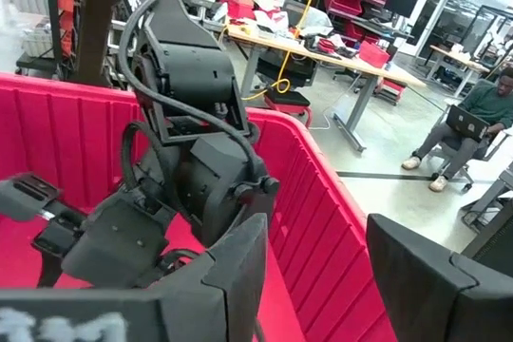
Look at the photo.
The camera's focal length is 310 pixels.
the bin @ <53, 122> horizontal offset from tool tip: 31 centimetres left
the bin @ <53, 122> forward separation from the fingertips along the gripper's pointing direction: 30 centimetres
